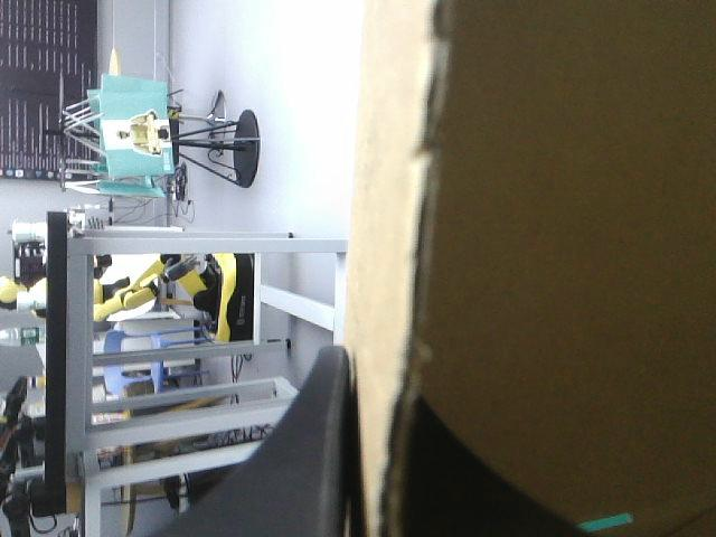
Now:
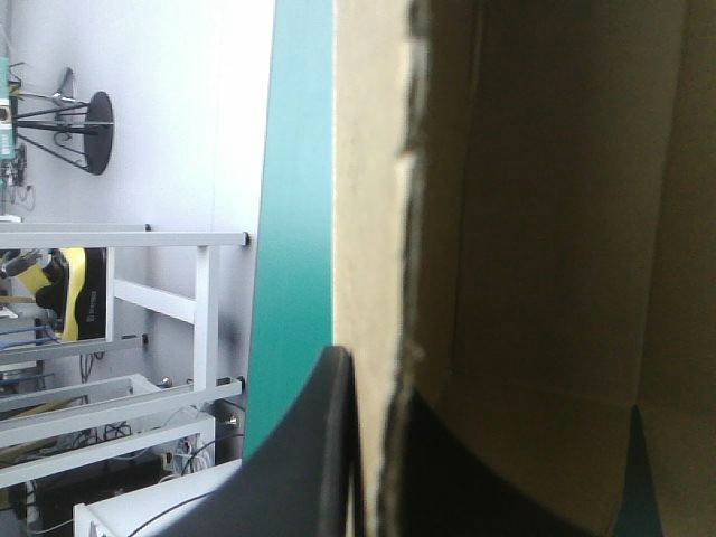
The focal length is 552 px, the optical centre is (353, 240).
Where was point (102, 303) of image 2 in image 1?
[250, 307]
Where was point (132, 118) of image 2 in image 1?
[276, 130]
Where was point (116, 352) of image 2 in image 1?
[263, 355]
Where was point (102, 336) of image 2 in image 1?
[250, 338]
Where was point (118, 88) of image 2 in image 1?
[262, 107]
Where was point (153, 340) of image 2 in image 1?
[296, 345]
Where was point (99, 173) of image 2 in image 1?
[247, 186]
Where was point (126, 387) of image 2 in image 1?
[271, 389]
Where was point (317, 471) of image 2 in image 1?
on the gripper
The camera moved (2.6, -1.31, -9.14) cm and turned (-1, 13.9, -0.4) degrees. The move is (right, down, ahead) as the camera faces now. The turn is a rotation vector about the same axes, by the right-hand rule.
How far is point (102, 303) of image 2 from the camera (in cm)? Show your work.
Same point in image 1: (250, 307)
Lens distortion: small
Without the rotation = (250, 307) rotated by (1, -13.9, 0.4) degrees = (102, 301)
Disparity in y = 301 − 303 = -2 px, too small to triangulate
Estimated depth ≈ 296.0 cm
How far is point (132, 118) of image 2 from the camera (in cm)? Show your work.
Same point in image 1: (276, 130)
Lens distortion: small
Without the rotation = (276, 130) rotated by (1, -13.9, 0.4) degrees = (132, 111)
Disparity in y = 111 − 118 = -7 px, too small to triangulate
Estimated depth ≈ 265.0 cm
